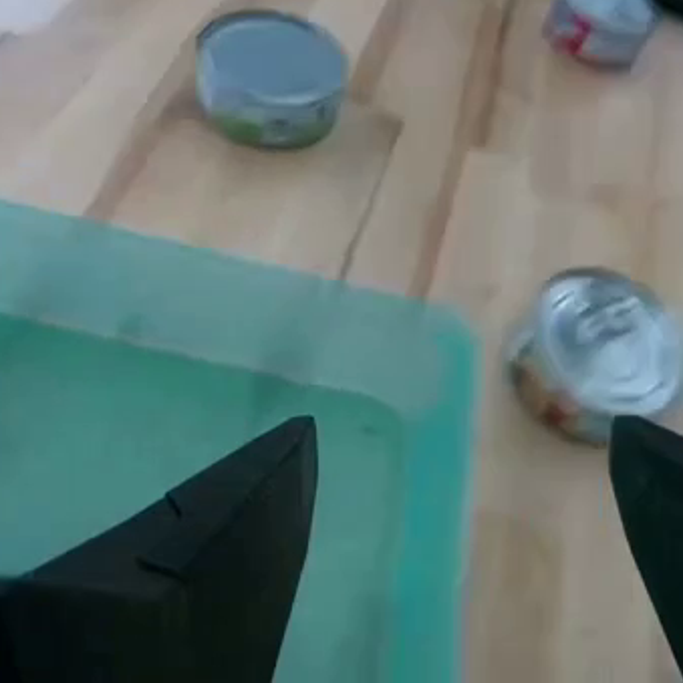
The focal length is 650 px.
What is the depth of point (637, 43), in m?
0.508
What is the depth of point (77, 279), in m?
0.259
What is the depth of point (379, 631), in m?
0.250
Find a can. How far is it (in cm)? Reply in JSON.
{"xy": [272, 59], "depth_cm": 36.8}
